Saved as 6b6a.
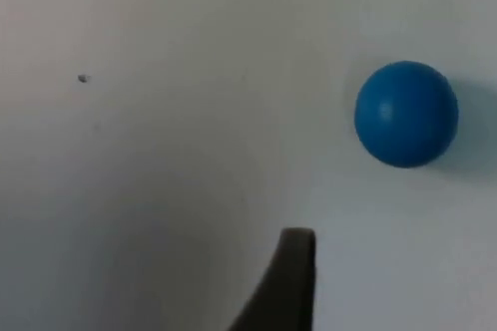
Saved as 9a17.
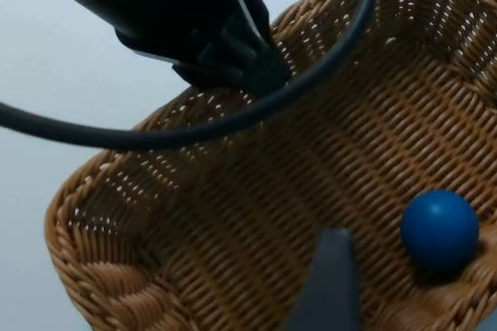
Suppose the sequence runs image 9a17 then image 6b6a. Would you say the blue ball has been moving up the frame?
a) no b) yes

b

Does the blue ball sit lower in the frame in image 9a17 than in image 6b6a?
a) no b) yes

b

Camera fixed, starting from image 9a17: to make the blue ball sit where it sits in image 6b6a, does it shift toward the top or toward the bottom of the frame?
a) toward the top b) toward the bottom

a

